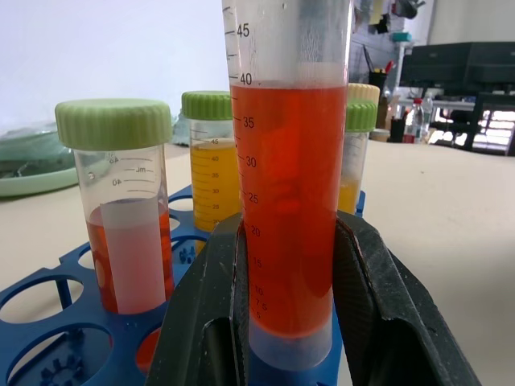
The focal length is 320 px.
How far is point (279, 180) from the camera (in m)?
0.076
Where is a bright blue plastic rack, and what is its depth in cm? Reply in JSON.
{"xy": [83, 357], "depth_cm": 14.3}
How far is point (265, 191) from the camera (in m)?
0.079
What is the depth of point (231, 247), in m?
0.079
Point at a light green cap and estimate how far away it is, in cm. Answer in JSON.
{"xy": [100, 125], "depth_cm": 9.4}
